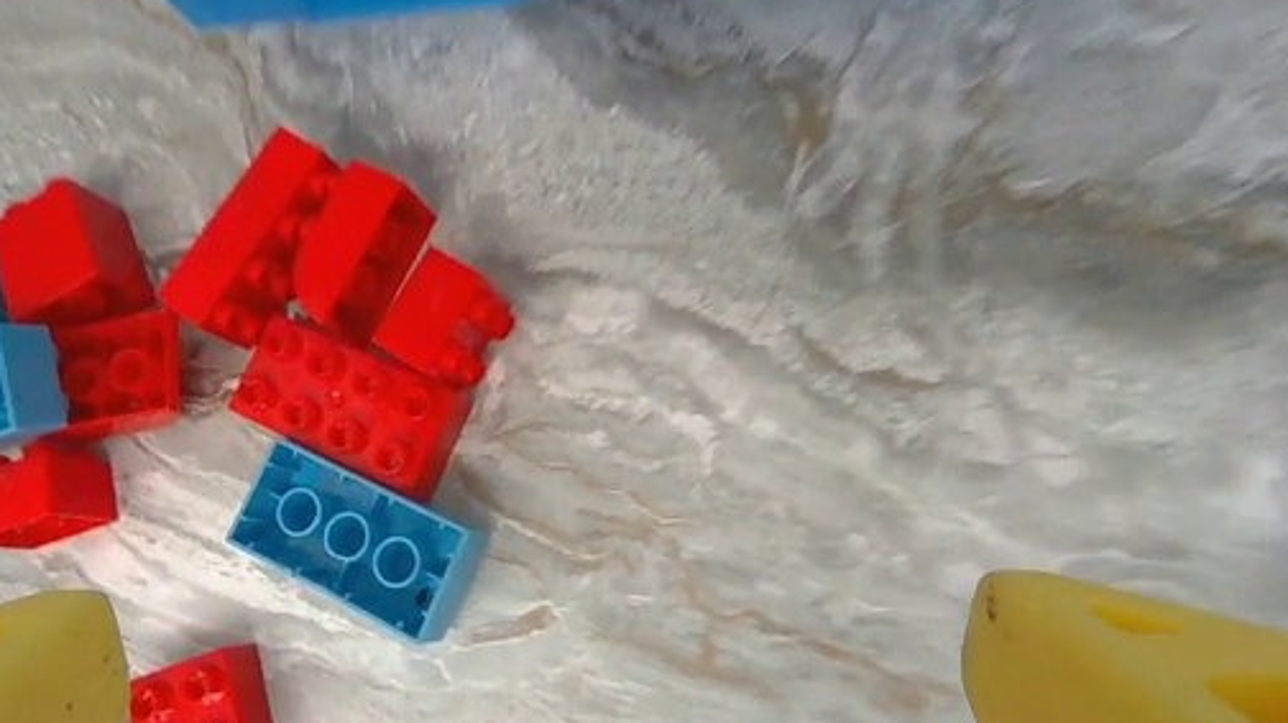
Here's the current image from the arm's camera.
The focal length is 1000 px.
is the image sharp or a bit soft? a bit soft and blurry
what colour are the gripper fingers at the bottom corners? yellow
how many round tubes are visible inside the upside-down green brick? The upside-down brick with its tubes fully visible is blue, not green, and it shows three round tubes.
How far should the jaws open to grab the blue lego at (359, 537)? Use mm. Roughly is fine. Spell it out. thirty-one millimetres
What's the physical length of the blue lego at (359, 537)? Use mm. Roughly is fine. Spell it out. sixty-seven millimetres
